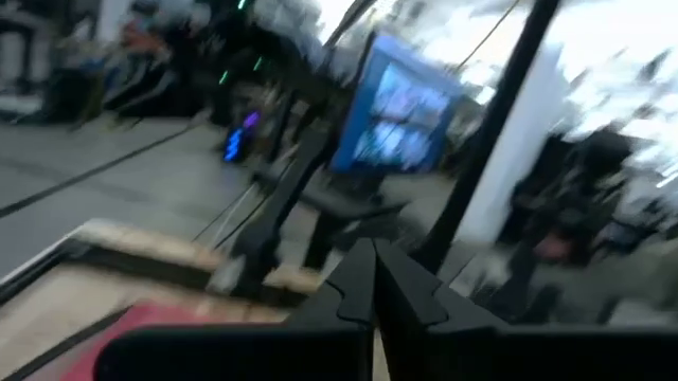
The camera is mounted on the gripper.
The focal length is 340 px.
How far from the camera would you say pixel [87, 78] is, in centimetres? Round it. 369 cm.
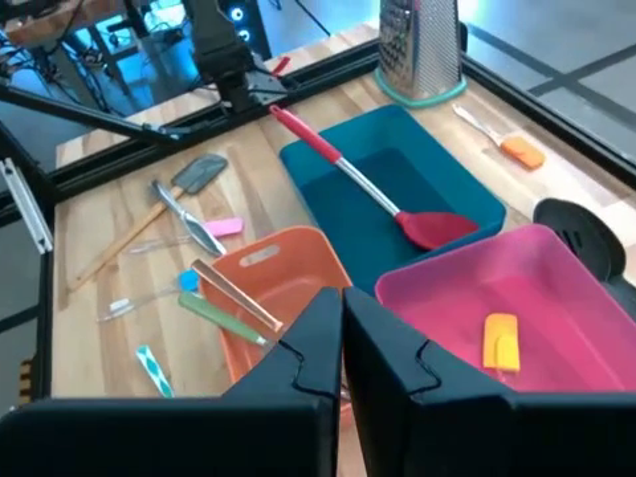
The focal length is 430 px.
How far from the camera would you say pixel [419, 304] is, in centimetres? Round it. 47 cm.
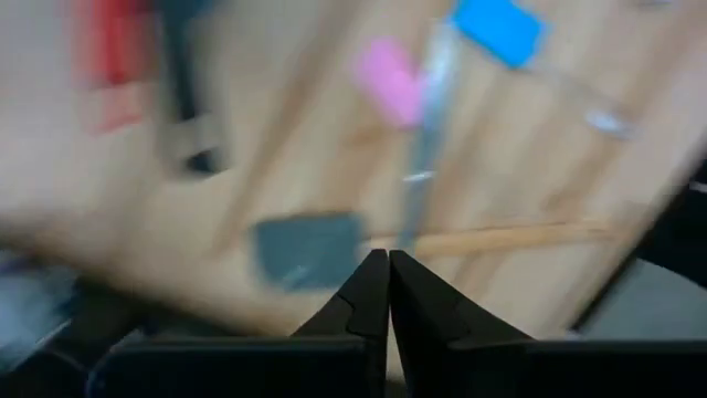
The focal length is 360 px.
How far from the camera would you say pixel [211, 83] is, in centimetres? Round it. 24 cm.
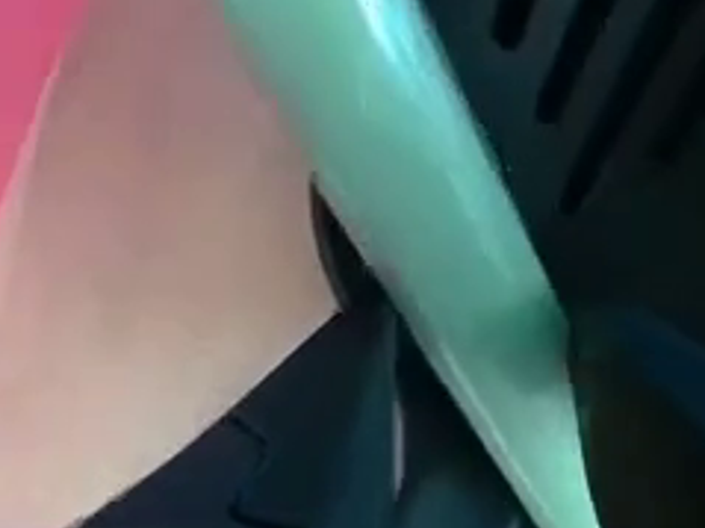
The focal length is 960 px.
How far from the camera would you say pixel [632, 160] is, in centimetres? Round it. 11 cm.
